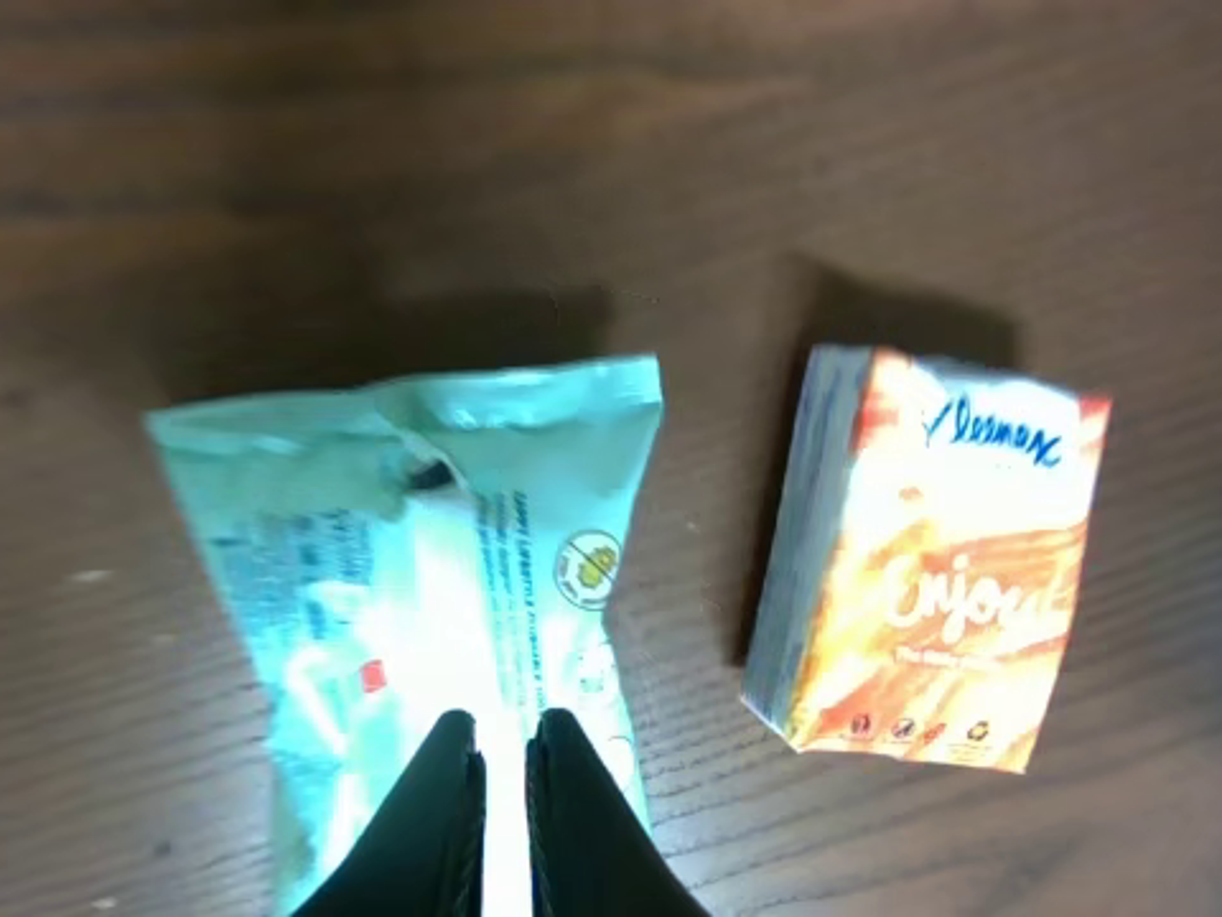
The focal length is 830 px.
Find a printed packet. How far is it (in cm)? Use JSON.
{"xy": [945, 449], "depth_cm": 14.1}
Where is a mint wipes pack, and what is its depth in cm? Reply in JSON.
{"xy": [408, 505], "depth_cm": 13.0}
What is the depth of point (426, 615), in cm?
13.1
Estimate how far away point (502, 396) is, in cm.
13.9
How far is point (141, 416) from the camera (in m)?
0.152
